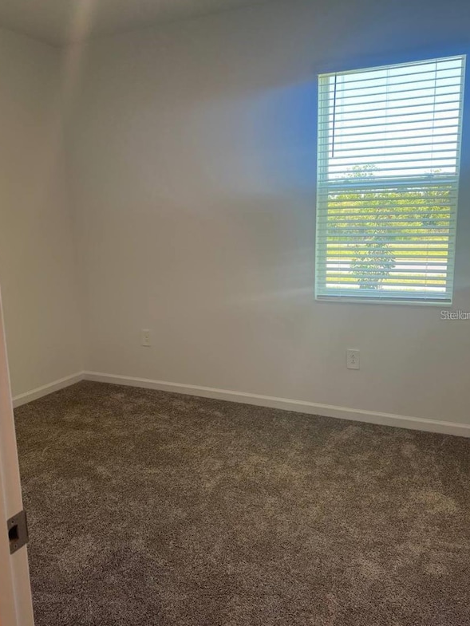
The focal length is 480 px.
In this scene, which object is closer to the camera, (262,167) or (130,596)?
(130,596)

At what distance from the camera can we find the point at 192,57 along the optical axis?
320 centimetres

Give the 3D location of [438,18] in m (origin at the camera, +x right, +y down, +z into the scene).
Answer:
(1.10, -1.59, 2.57)

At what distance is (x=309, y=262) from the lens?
311 centimetres

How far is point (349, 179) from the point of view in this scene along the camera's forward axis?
294 centimetres

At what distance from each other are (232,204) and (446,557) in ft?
7.74

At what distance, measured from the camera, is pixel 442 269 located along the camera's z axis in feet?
9.17

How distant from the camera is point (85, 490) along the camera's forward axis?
95.2 inches

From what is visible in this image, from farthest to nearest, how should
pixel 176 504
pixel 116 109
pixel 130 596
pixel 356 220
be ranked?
1. pixel 116 109
2. pixel 356 220
3. pixel 176 504
4. pixel 130 596

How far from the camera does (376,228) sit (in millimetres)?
2913

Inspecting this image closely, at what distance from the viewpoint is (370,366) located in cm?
307

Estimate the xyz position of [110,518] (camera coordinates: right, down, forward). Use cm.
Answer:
(-57, 94, 218)

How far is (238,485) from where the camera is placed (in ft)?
7.95

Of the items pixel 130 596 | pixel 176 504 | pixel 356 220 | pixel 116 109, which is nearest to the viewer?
pixel 130 596

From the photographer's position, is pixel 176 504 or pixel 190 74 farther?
pixel 190 74

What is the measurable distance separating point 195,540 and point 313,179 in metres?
2.16

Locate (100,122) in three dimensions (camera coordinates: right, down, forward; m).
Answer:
(-1.02, -1.44, 3.61)

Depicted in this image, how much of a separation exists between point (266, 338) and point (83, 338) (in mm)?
1689

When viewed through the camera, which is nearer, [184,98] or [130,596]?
[130,596]

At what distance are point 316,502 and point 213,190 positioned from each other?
2111 mm

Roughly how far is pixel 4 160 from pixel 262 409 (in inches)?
98.4

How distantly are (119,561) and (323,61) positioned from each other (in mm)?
2852

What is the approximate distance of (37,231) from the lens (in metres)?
3.61
